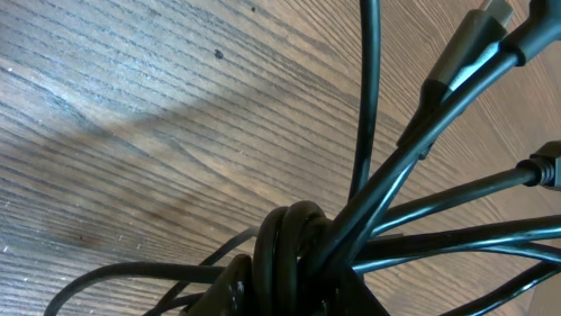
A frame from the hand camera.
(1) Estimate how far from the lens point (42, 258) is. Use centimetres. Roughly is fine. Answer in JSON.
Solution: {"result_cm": 20}
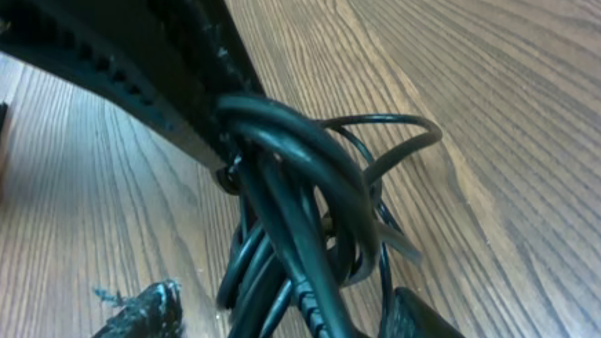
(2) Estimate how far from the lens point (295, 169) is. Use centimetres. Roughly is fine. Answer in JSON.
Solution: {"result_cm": 9}
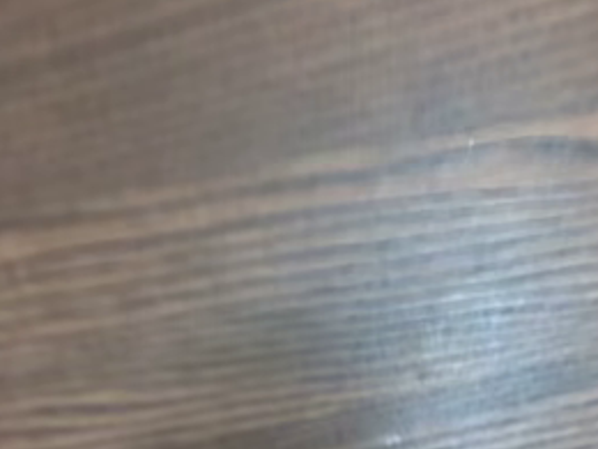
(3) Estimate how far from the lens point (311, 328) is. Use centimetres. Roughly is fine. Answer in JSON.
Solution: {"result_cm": 21}
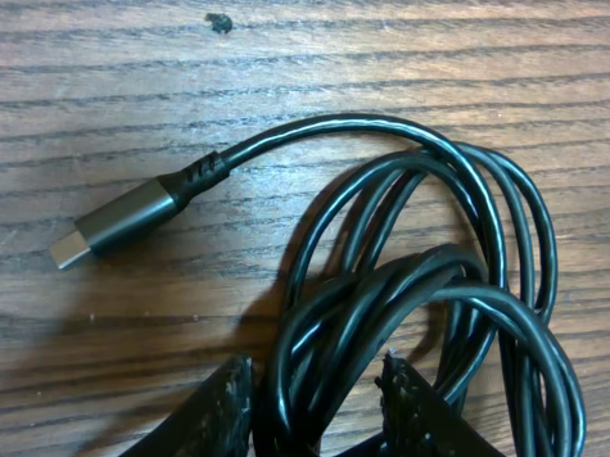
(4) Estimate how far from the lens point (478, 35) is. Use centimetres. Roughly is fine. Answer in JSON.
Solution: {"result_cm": 13}
